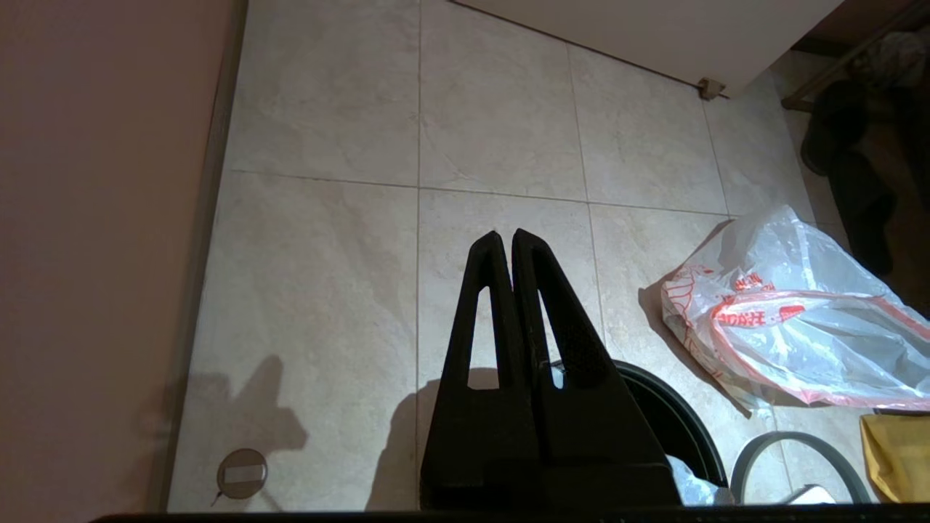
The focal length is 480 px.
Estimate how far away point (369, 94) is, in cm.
85.1
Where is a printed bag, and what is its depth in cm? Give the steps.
Position in the image: (792, 327)
Opposite edges: (744, 408), (863, 267)
Size in the image = sqrt((863 - 744)^2 + (408 - 267)^2) = 185 px
Actual size ≈ 27.7 cm
Distance = focal length * actual size / size in the image = 480 * 27.7 / 185 = 71.9 cm
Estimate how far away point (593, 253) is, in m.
0.827
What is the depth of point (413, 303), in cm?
73.0
